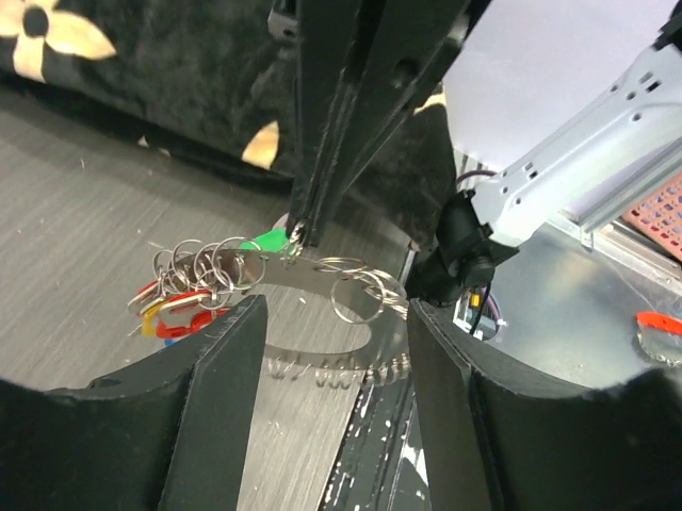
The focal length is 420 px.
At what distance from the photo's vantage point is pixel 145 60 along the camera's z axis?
40.2 centimetres

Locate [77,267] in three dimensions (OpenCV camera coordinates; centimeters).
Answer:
(-26.2, 1.0, 41.1)

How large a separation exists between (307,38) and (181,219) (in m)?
0.394

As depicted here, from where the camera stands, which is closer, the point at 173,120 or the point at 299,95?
the point at 299,95

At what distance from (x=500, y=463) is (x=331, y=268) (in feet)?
0.390

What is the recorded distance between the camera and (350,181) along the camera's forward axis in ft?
0.530

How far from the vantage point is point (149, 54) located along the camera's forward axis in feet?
1.313

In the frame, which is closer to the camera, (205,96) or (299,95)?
(299,95)

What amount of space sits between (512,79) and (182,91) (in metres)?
0.486

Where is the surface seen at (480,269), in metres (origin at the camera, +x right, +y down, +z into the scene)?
(0.142, 0.013, 0.427)

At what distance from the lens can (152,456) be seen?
0.061 metres

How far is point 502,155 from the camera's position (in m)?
0.730

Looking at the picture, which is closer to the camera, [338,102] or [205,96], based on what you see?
[338,102]

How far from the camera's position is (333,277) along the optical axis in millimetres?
178

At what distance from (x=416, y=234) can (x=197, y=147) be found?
259 mm

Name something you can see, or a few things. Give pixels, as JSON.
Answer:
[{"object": "ring", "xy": [325, 265]}]

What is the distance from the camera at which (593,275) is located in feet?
2.236

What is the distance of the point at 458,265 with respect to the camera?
442 mm
